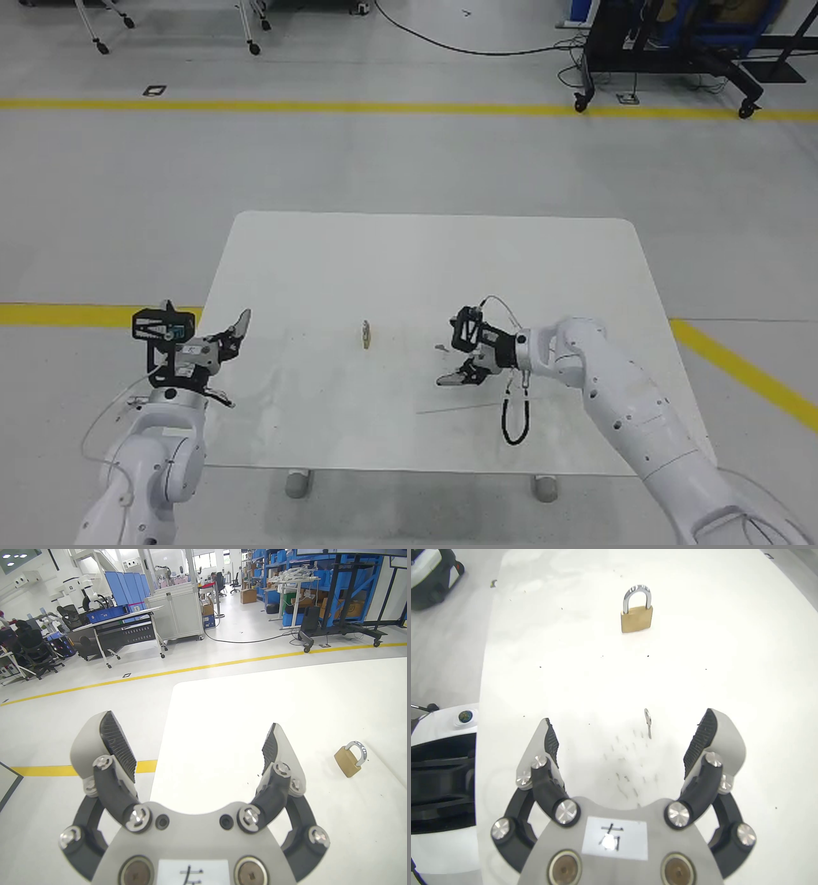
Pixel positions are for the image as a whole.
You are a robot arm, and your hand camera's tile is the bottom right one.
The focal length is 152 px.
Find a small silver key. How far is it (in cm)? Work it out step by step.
Position in the image: (647, 721)
Endpoints: (646, 708), (651, 736)
Span in the image = √((651 − 646)² + (736 − 708)²) = 28 px
Real span ≈ 3.4 cm
Depth = focal length × real span / span in the image = 152 × 3.4 / 28 = 18.5 cm
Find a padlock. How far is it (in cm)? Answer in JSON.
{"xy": [637, 617], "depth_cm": 20.9}
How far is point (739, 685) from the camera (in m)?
0.193
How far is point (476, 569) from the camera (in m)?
1.414
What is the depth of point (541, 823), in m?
0.156
